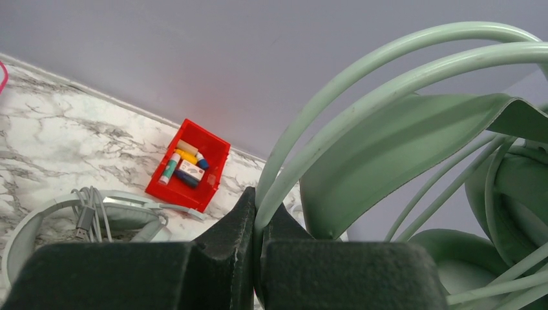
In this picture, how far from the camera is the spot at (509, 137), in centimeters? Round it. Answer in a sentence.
The spot at (509, 137) is at a depth of 15 cm.
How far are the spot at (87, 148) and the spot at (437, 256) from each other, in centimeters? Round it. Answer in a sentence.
distance from the spot at (87, 148) to the spot at (437, 256) is roughly 60 cm
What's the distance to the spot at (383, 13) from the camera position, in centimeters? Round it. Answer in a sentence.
The distance from the camera to the spot at (383, 13) is 51 cm.
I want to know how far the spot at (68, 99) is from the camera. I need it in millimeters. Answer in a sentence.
The camera is separated from the spot at (68, 99) by 565 mm.
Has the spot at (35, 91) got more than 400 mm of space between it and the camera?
Yep
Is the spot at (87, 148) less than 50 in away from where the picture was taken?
Yep
